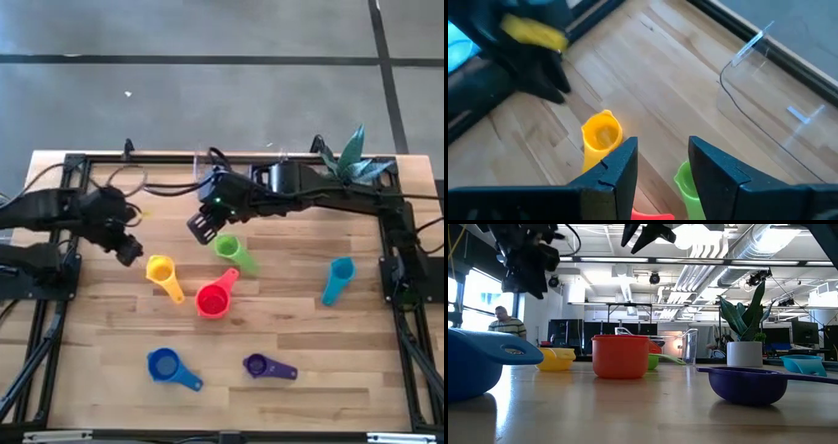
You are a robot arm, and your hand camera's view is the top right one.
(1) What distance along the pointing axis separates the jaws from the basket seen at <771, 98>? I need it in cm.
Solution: The basket seen at <771, 98> is 26.3 centimetres ahead.
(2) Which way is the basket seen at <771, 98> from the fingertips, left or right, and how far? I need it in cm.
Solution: From here, 22.5 centimetres to the right.
